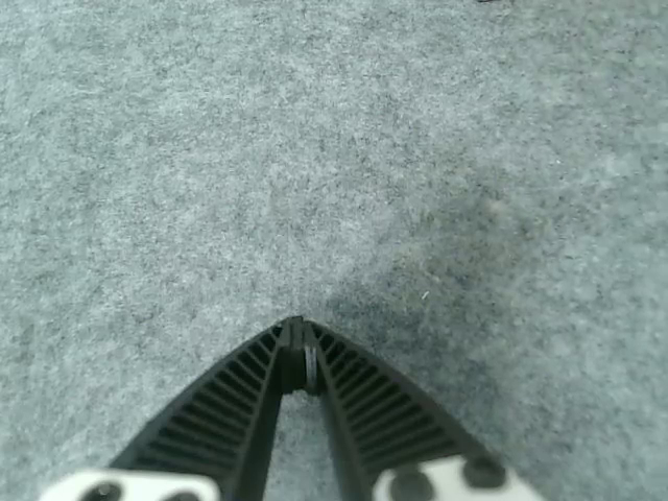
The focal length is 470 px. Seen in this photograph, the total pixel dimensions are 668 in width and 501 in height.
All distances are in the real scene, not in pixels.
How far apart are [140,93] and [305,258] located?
0.112 m

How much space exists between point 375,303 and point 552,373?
65mm

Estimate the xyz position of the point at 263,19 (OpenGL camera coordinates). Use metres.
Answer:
(-0.034, 0.113, -0.231)

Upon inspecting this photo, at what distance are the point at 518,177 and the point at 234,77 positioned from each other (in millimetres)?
133

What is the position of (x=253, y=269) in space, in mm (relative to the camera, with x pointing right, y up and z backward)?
(-30, -7, -180)

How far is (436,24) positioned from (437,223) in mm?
106

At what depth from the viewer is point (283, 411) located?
0.160 metres

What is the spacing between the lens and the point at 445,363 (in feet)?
0.541

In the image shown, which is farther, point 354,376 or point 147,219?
point 147,219

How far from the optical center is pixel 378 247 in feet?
0.598

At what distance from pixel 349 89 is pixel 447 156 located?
55 millimetres

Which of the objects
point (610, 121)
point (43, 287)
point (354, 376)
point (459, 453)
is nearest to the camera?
point (459, 453)

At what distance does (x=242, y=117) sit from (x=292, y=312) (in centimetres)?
9.2

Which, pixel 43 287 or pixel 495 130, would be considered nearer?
pixel 43 287

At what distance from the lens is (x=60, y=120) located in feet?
0.688

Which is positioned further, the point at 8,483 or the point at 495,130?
the point at 495,130

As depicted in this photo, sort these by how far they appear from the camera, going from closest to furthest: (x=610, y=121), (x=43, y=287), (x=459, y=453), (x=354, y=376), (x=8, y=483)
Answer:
(x=459, y=453)
(x=354, y=376)
(x=8, y=483)
(x=43, y=287)
(x=610, y=121)

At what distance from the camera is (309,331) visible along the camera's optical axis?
11.8cm

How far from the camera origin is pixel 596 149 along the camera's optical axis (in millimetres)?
197

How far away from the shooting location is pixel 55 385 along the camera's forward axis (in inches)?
6.54

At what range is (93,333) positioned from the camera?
0.567ft

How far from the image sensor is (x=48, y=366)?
0.169 meters

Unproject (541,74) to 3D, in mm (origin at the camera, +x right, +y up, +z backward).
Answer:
(94, 79, -213)
